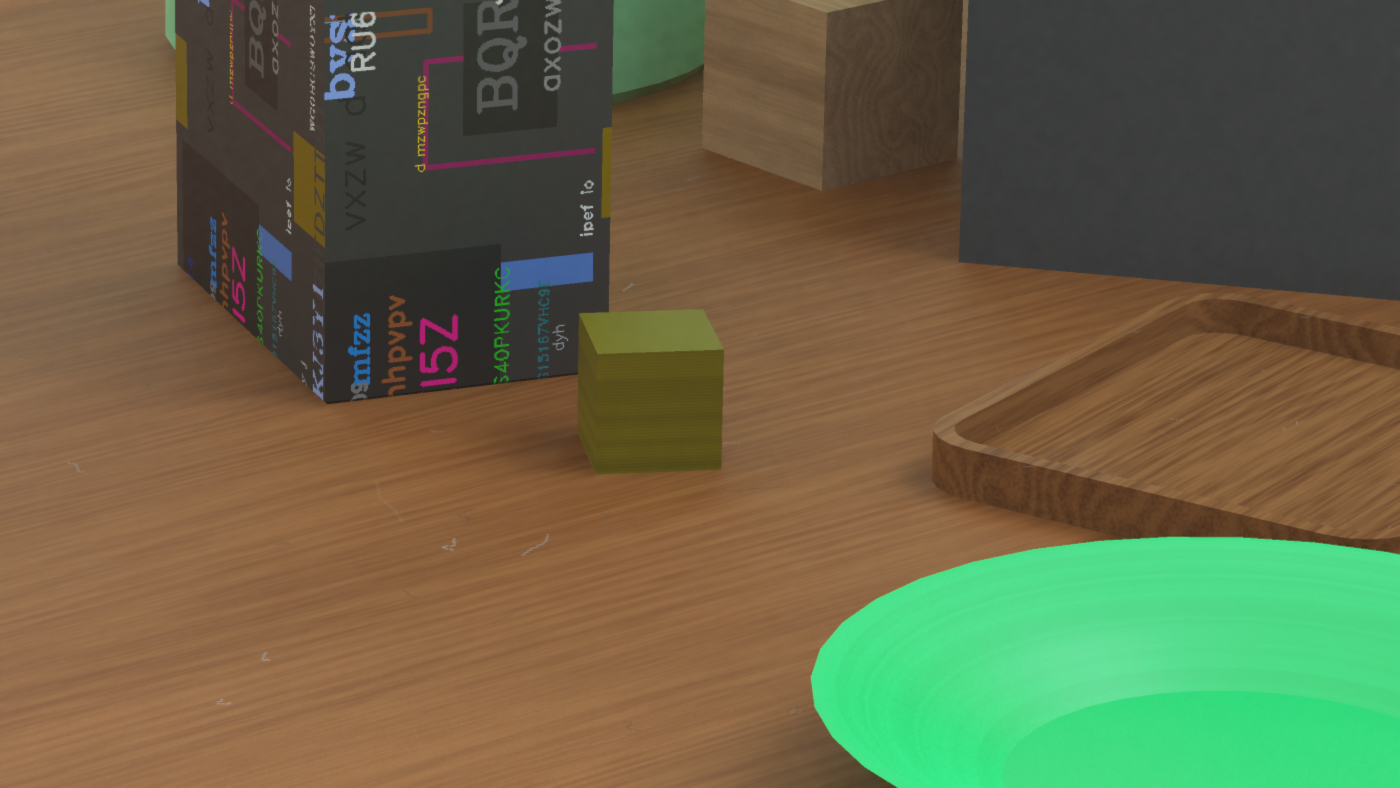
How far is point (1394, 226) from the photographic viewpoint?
4.202ft

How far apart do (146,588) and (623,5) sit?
343mm

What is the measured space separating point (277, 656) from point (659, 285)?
0.24 meters

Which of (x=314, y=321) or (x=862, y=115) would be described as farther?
(x=862, y=115)

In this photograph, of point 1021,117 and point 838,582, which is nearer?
point 838,582

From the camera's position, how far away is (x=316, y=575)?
3.649ft

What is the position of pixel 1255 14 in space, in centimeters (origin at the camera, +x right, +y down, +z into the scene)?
(12.3, -8.4, 127.2)

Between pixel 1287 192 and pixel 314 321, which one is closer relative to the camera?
pixel 314 321

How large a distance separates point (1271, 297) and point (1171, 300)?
0.150ft

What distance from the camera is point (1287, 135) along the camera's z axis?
1.28m

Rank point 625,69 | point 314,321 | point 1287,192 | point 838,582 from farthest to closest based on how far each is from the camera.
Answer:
point 625,69, point 1287,192, point 314,321, point 838,582

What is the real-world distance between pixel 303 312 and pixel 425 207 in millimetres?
36

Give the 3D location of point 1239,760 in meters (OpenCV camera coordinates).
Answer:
(0.096, 0.065, 1.024)

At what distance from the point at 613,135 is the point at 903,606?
0.37 metres

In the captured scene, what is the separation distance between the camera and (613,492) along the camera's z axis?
1159mm

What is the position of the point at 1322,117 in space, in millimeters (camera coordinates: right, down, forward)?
(138, -61, 1276)

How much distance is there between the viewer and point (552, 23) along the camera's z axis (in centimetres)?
119.8

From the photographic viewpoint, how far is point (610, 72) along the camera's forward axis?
1.21 metres

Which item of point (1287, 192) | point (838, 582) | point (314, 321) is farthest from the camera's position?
point (1287, 192)

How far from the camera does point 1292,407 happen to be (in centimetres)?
120.7

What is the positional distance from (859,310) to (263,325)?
13.4 cm

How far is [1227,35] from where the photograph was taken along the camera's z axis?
1275mm

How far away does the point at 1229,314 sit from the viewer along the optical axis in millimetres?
1251
